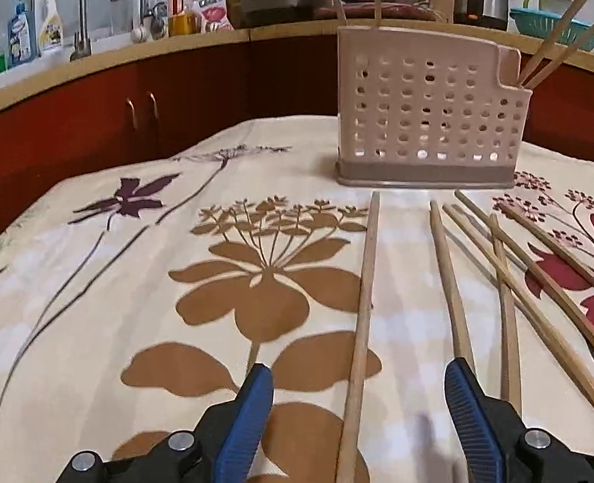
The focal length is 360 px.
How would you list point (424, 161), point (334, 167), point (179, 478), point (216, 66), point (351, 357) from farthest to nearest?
point (216, 66)
point (334, 167)
point (424, 161)
point (351, 357)
point (179, 478)

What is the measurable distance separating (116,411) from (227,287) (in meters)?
0.101

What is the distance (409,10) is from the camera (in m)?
0.823

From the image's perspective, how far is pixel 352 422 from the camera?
5.21 inches

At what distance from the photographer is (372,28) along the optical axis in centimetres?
24.5

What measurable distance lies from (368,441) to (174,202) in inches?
11.07

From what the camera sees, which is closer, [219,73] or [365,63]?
[365,63]

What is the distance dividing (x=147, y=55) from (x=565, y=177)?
844 mm

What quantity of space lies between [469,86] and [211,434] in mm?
313

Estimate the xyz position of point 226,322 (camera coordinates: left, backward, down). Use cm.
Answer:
(4.0, -19.1, 4.4)

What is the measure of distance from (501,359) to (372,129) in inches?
8.71

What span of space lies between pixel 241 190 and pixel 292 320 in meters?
0.185

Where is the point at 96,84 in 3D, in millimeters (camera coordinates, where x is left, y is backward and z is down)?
(440, -623, -341)

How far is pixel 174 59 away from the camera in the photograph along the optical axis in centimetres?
77.3

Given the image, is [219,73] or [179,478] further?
[219,73]

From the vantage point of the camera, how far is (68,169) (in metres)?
0.634

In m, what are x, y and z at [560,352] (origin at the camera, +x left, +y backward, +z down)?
(-0.136, -0.142, 0.056)

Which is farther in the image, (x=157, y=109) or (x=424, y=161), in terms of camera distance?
(x=157, y=109)

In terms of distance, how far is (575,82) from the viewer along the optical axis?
0.512 m

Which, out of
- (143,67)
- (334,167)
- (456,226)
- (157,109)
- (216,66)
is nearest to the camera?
(456,226)

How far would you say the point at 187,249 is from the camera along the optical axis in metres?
0.258

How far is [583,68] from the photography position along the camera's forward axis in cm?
47.8

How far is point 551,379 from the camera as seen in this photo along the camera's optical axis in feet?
0.433
